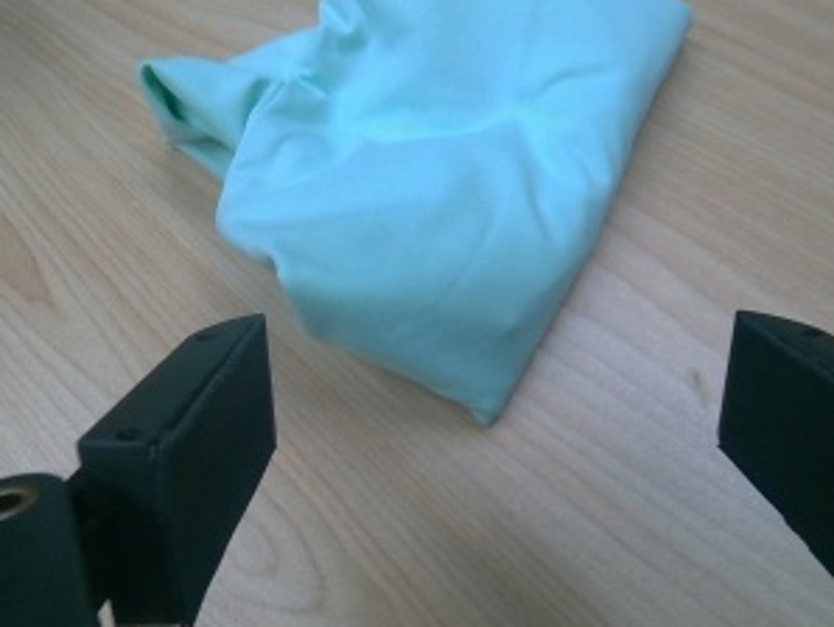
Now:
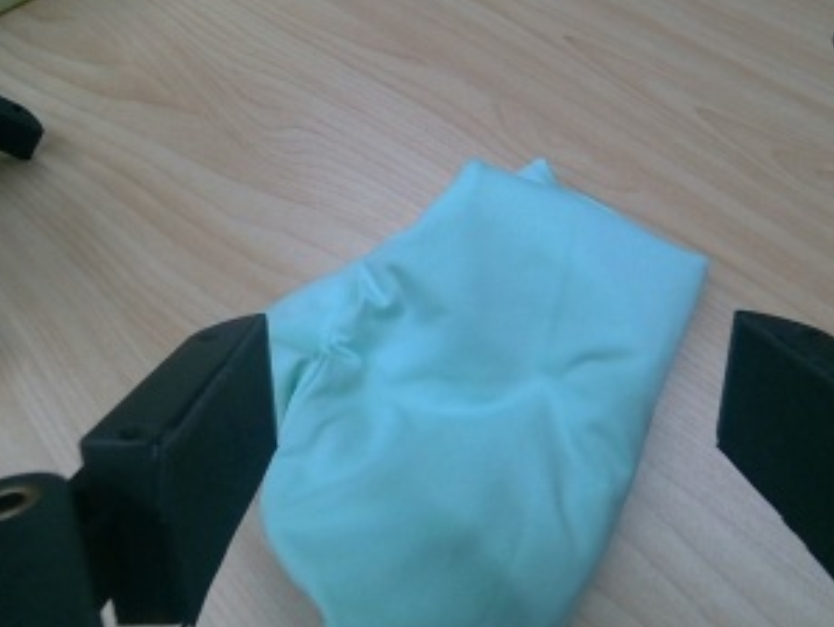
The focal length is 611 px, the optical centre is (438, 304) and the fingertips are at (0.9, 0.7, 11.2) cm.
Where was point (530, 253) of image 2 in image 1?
out of view
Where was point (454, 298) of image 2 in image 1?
[421, 21]
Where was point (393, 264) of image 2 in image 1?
out of view
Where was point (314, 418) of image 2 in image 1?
[273, 133]
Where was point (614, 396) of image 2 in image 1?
[594, 112]
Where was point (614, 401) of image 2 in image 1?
[594, 118]
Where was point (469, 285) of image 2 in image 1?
[437, 10]
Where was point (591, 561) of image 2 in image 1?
[570, 256]
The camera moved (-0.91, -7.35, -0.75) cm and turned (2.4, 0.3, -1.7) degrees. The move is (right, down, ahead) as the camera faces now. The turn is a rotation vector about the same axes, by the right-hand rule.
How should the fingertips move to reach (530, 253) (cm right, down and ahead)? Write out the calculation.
Match in image 1: out of view, so can't triangulate
Depth by eye ≈ 20.9 cm
Right of the camera = (x - centre x) * depth / focal length = (530 - 438) * 20.9 / 611 = 3.1 cm
Down from the camera = (y - centre y) * depth / focal length = (253 - 304) * 20.9 / 611 = -1.7 cm
From the fingertips = (right, down, depth) - fingertips = (3.1, -1.7, 20.9) - (0.9, 0.7, 11.2) = (2.2, -2.4, 9.7) cm
Between the fingers? no
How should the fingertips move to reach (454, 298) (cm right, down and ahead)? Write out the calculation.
Match in image 1: (421, 21)
Lens distortion: small
Without the rotation = (421, 21) rotated by (-2.4, -0.3, 1.7) degrees = (426, 51)
Shift in y = 51 - 298 = -247 px
Pixels from centre = 51 - 304 = -253 px
Depth = (focal length * move down - pixels from centre * move ahead) / shift = (611 * (-7.35) - (-253) * (-0.75)) / (-247) = (-4490.85 - 189.75) / (-247) = -4680.6 / (-247) = 18.9 cm
Right of the camera = (x - centre x) * depth / focal length = (454 - 438) * 18.9 / 611 = 0.5 cm
Down from the camera = (y - centre y) * depth / focal length = (298 - 304) * 18.9 / 611 = -0.2 cm
From the fingertips = (right, down, depth) - fingertips = (0.5, -0.2, 18.9) - (0.9, 0.7, 11.2) = (-0.4, -0.9, 7.7) cm
Between the fingers? no
